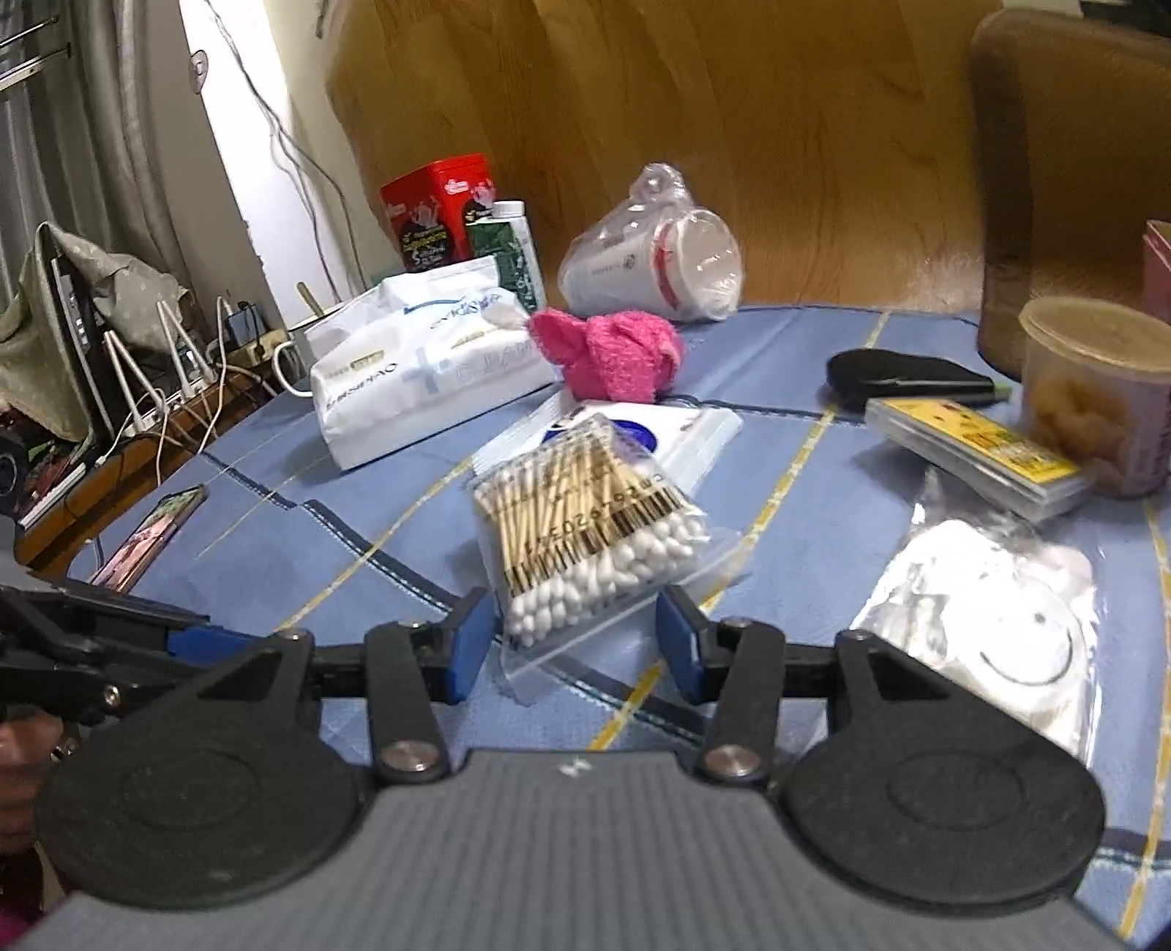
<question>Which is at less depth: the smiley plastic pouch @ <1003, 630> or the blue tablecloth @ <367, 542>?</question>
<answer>The smiley plastic pouch</answer>
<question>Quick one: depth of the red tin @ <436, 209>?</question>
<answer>Roughly 46.3 cm</answer>
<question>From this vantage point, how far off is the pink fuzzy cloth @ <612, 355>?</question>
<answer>Roughly 27.1 cm</answer>
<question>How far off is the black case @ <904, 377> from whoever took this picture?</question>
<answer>Roughly 21.7 cm</answer>
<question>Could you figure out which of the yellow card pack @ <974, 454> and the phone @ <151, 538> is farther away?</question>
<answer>The phone</answer>
